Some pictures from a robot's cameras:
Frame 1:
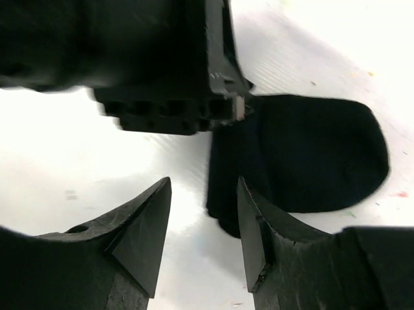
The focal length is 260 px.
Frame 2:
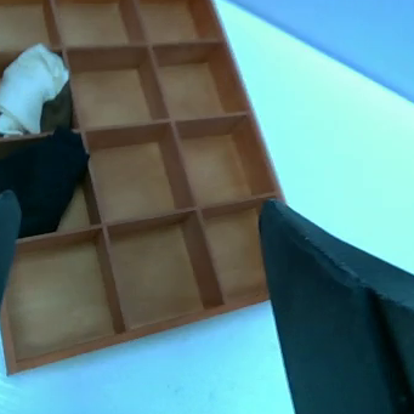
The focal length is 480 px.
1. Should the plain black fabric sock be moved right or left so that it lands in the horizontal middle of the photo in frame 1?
left
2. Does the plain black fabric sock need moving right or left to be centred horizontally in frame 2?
right
